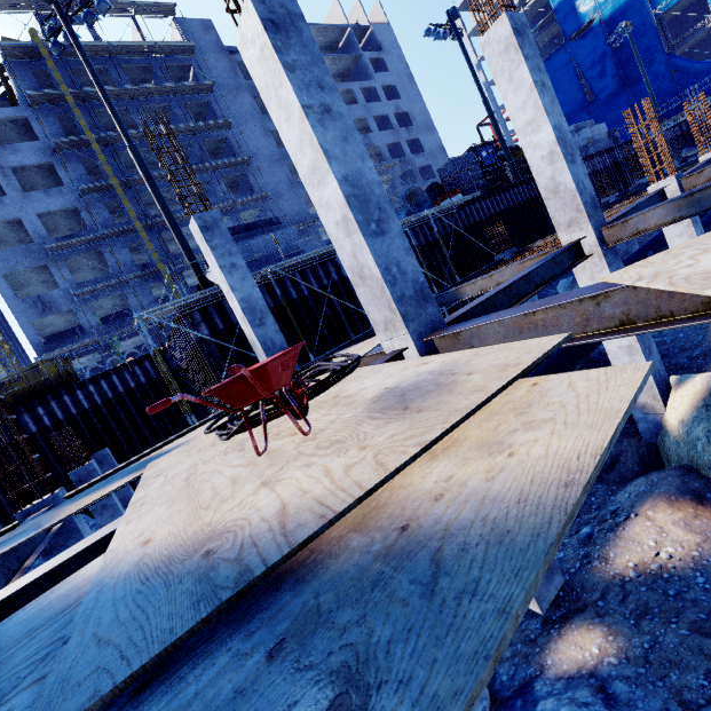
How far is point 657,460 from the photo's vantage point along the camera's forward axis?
751cm

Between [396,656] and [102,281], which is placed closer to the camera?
[396,656]

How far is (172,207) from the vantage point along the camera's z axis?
40039 mm

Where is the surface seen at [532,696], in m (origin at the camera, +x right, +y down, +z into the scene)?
(1.98, 3.81, 4.12)

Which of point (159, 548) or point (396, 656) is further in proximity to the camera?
point (159, 548)

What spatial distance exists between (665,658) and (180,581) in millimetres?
5277

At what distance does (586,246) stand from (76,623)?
8423mm

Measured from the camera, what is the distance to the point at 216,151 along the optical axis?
135ft

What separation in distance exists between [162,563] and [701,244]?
3673 millimetres

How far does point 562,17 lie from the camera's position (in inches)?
1793

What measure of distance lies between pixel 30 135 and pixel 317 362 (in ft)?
147

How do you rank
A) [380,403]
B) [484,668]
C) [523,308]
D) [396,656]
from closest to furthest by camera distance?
1. [484,668]
2. [396,656]
3. [380,403]
4. [523,308]

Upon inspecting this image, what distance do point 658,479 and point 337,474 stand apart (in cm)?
752

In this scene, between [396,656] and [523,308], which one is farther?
[523,308]

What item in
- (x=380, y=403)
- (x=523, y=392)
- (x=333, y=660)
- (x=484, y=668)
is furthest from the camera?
(x=380, y=403)

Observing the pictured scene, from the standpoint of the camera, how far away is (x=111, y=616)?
50.4 inches

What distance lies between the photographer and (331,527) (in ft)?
4.21

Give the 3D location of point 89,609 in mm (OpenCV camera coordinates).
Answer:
(-1023, 978, 1413)

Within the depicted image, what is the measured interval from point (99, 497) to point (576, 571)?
6.73m

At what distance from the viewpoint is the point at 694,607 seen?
4.30m

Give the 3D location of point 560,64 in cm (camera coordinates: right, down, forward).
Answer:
(2677, -3802, 4773)

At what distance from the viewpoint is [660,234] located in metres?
14.9

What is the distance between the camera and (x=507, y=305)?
5.67m
